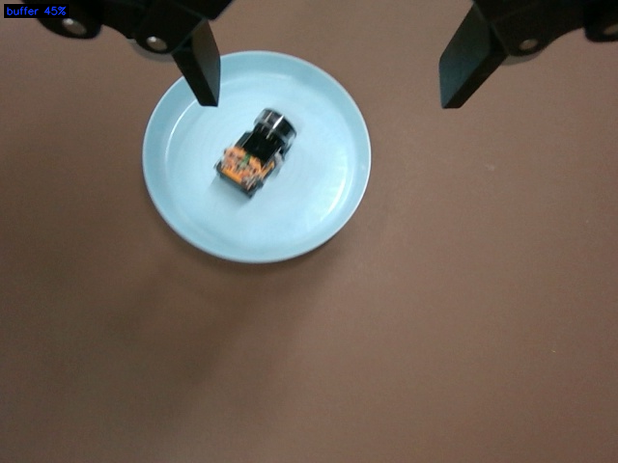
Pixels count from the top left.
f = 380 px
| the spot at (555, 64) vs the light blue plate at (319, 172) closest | The light blue plate at (319, 172) |
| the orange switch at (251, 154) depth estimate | 28.6cm |
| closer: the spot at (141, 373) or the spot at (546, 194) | The spot at (141, 373) |
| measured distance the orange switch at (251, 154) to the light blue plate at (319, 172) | 6.2cm |
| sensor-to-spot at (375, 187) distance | 32.4cm |
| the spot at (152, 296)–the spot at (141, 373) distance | 5.7cm |
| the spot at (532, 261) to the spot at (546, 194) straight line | 6.4cm |
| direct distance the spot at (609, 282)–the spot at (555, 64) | 21.5cm |
